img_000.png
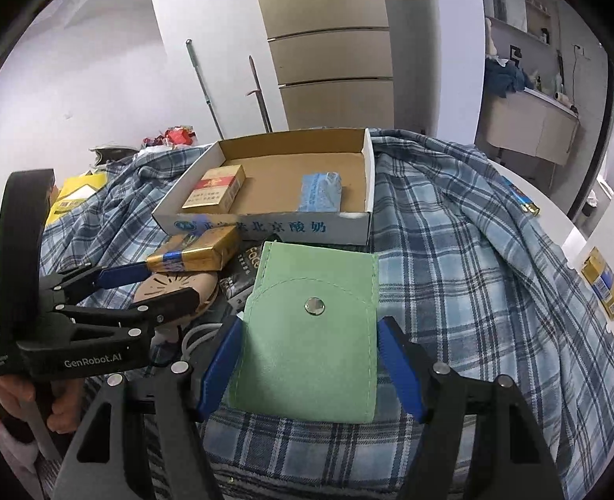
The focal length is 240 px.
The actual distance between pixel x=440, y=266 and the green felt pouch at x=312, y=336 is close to 0.138 meters.
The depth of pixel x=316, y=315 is 0.115 meters.
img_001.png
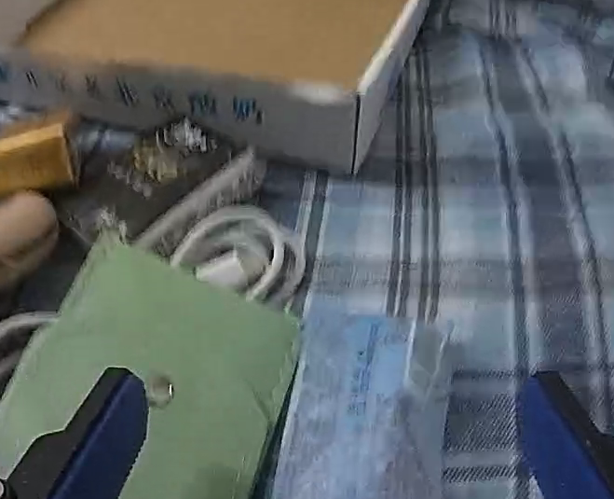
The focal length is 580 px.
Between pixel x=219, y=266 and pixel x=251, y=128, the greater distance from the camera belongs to pixel x=251, y=128.
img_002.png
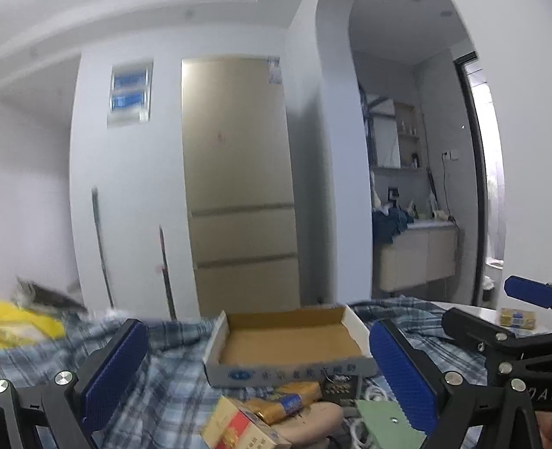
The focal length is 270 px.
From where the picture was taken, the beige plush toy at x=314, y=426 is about 0.183 meters away.
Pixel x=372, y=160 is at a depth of 1.913 meters.
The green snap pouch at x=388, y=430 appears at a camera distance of 0.177 meters.
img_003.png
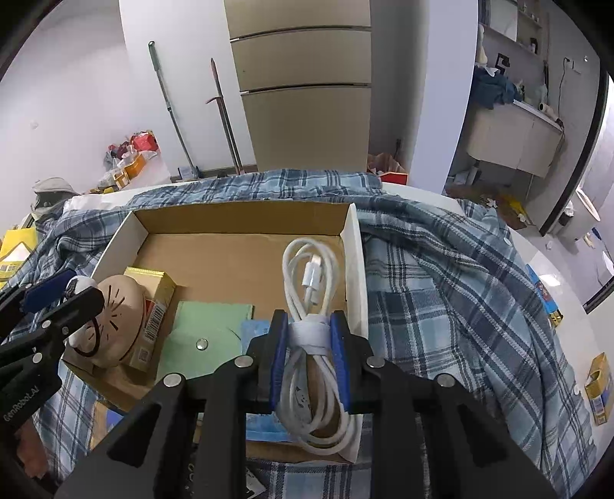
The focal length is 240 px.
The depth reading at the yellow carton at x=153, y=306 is 0.158 meters.
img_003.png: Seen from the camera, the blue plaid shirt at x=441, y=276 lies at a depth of 0.178 meters.
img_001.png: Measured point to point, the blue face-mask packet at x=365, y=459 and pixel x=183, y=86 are 0.150 meters apart.
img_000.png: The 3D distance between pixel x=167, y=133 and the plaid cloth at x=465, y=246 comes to 3.273 meters.
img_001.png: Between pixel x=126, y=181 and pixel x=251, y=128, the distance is 0.052 meters.
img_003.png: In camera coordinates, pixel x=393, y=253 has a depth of 0.201 meters.
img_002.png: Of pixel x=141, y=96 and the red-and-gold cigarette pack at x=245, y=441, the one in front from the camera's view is the red-and-gold cigarette pack at x=245, y=441.
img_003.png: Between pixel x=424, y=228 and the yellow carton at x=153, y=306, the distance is 0.229 meters.
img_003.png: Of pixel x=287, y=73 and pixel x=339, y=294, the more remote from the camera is pixel x=287, y=73.
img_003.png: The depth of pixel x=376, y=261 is 0.196 meters.
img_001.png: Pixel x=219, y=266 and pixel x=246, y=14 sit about 0.181 meters from each other.
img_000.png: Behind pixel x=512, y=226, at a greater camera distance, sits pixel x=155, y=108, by 2.105 meters.
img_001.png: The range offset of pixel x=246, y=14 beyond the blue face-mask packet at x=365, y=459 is 0.173 meters.
